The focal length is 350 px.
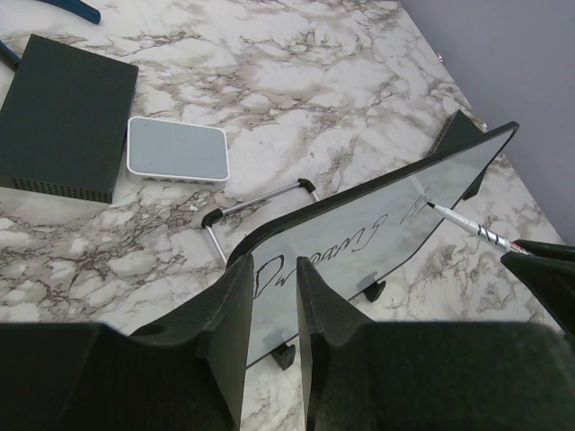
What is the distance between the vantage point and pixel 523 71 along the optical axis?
674 mm

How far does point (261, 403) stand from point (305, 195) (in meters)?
0.24

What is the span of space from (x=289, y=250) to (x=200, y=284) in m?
0.19

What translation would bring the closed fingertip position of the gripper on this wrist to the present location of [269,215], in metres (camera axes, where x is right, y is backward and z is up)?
(-0.017, -0.263, 0.023)

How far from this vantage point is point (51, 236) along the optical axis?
0.30 m

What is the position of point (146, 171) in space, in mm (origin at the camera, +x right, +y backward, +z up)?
(-141, -344, 47)

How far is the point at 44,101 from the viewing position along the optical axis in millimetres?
321

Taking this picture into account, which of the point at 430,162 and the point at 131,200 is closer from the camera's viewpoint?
the point at 430,162

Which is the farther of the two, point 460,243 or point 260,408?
point 460,243

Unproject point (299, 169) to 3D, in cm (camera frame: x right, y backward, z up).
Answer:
(1.2, -45.9, 6.6)

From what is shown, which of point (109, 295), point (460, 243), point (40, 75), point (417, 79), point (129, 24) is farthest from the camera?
point (417, 79)

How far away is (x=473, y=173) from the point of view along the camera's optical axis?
1.051 ft

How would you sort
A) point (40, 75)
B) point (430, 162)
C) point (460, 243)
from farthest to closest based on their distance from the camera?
point (460, 243)
point (40, 75)
point (430, 162)

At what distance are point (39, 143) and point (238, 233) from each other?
7.85 inches

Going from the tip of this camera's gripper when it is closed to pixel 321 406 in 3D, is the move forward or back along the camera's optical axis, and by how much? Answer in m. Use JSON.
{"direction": "back", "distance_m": 0.083}

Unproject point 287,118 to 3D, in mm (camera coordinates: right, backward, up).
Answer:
(-5, -485, 139)

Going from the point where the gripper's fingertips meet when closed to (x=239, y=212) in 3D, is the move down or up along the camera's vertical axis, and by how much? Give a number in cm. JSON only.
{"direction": "up", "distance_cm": 2.7}

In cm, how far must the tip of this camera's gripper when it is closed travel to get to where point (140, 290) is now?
22.0

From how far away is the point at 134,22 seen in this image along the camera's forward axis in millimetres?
435

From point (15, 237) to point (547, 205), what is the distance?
86.7 cm

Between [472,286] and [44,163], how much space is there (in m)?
0.55

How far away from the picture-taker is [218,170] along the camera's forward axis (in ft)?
1.25

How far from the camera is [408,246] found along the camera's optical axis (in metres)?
0.36

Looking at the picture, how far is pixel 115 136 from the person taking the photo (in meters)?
0.34

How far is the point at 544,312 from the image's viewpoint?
1.876 ft

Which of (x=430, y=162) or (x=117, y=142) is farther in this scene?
(x=117, y=142)

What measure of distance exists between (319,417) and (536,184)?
0.82 m
